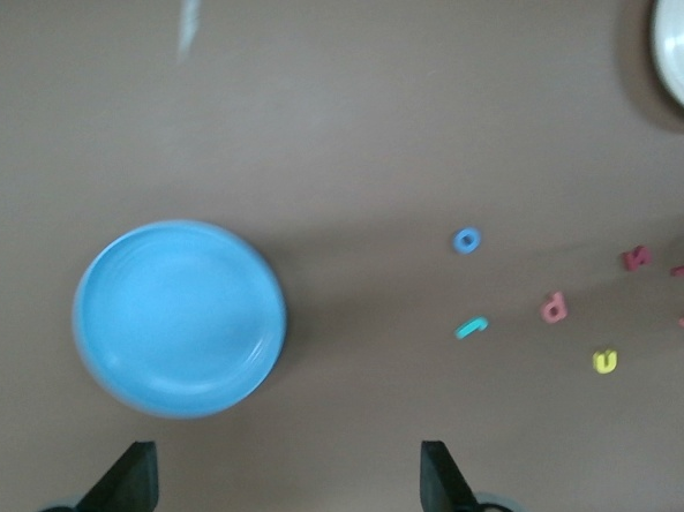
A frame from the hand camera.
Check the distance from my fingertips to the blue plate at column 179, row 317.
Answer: 31.6 cm
